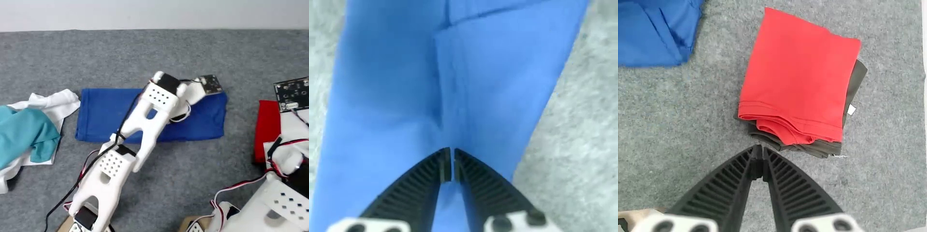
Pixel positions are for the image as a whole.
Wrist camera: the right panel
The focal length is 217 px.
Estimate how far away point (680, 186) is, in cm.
26.7
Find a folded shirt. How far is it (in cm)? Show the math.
Position in the image: (798, 91)
Opposite edges: (779, 150), (820, 26)
Size in pixels = sqrt((820 - 779)^2 + (150 - 26)^2) = 131 px
Actual size: about 18.6 cm
Distance from the camera = focal length * actual size / size in pixels = 217 * 18.6 / 131 = 30.8 cm
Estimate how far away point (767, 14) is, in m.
0.294
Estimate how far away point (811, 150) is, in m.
0.313
